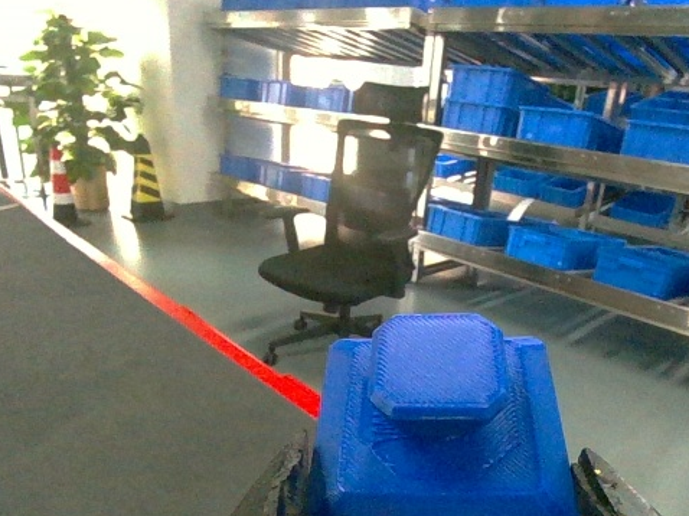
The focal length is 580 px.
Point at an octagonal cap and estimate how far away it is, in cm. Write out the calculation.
Pixel: (437, 363)
Edges: (372, 368), (506, 368)
Size in the image = 506 - 372 = 134 px
Physical size ~ 2.0 cm
Distance = focal length * physical size / size in the image = 580 * 2.0 / 134 = 8.7 cm
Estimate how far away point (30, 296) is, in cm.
86.4
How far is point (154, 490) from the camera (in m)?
0.493
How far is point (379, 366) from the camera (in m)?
0.088
